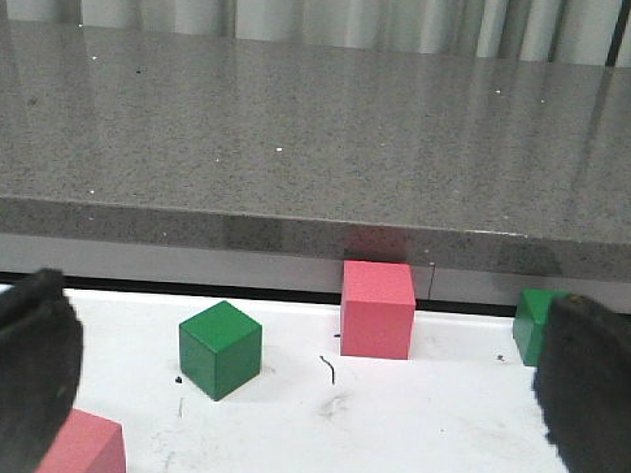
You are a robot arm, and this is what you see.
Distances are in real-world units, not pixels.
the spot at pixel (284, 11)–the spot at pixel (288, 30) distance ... 1.4 in
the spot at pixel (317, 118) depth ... 31.2 in
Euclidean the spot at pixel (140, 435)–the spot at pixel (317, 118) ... 17.5 in
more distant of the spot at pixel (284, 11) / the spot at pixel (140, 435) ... the spot at pixel (284, 11)
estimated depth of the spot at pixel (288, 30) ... 44.8 in
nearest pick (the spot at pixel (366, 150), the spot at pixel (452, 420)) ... the spot at pixel (452, 420)
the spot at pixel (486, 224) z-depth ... 23.2 in
